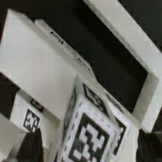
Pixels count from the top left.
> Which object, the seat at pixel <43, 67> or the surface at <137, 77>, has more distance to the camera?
The surface at <137, 77>.
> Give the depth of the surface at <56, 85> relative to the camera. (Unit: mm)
I'd say 98 millimetres.
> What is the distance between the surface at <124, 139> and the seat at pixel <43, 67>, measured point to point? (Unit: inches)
Roughly 3.3 inches.
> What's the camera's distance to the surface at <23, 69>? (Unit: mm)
Its depth is about 94 millimetres.
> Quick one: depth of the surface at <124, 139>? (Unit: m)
Maybe 0.112 metres.
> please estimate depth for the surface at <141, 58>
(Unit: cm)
Looks like 17.4 centimetres.
